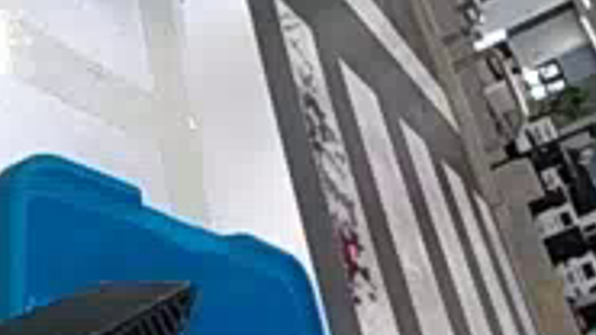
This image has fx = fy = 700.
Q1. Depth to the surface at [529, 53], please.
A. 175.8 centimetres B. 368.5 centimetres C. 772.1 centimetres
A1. C

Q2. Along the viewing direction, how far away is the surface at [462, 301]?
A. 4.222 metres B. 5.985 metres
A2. A

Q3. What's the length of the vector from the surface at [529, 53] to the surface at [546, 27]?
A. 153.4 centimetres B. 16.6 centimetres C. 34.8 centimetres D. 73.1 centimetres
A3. C

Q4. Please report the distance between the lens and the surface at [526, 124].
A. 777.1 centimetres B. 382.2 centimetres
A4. A

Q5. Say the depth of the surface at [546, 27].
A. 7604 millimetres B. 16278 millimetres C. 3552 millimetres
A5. A

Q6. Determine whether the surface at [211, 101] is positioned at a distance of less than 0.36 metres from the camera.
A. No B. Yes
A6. A

